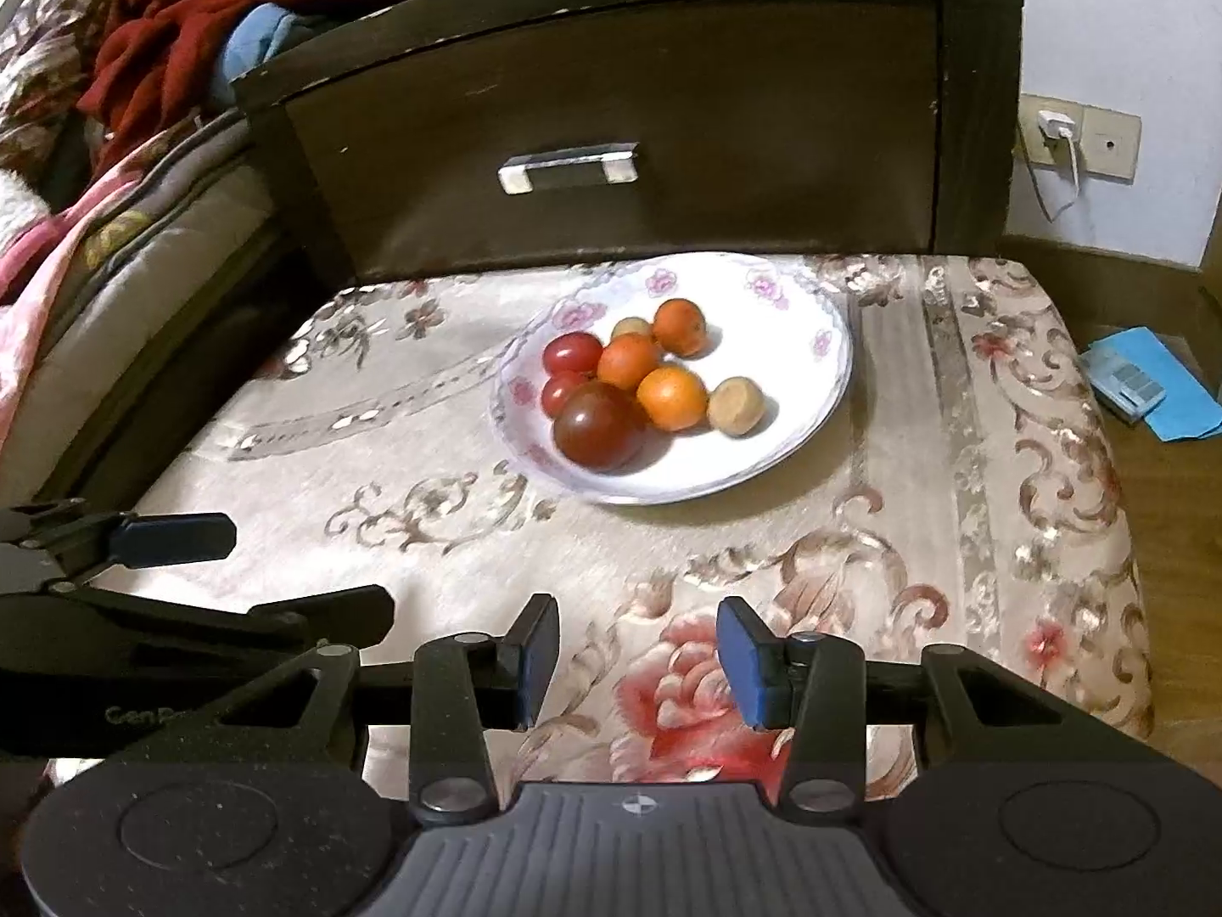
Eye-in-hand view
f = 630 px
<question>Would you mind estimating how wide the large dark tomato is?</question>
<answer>approximately 4.0 cm</answer>
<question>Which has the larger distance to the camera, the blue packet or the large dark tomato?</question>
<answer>the blue packet</answer>
